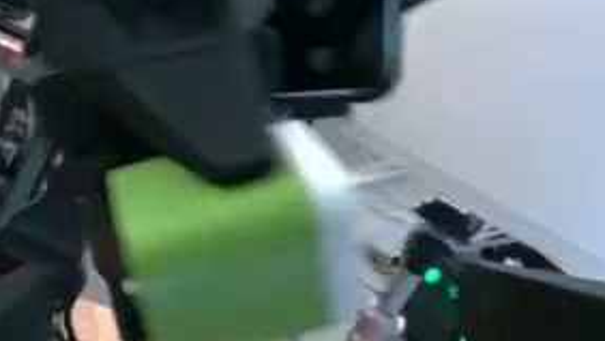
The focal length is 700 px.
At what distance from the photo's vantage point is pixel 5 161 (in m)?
2.360

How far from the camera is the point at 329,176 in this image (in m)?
0.118

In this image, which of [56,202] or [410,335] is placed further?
[410,335]

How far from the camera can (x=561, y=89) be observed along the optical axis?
1.531 ft

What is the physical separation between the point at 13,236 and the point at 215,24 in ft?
1.646

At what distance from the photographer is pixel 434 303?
12.385 ft

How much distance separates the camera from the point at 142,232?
11.1cm

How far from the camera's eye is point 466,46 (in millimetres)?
472

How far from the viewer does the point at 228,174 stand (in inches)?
4.62

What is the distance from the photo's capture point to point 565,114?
18.44 inches

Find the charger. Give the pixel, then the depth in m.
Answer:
(222,254), 0.110 m

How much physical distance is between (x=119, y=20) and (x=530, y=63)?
36.8 cm

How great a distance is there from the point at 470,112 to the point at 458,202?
5.9 centimetres

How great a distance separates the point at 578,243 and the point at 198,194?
0.408 metres

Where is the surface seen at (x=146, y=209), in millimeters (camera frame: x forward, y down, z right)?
(116, 7, -27)

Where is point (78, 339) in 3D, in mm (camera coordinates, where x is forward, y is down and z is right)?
(688, 174, -231)

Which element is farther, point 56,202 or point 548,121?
point 56,202

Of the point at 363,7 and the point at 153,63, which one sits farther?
the point at 363,7
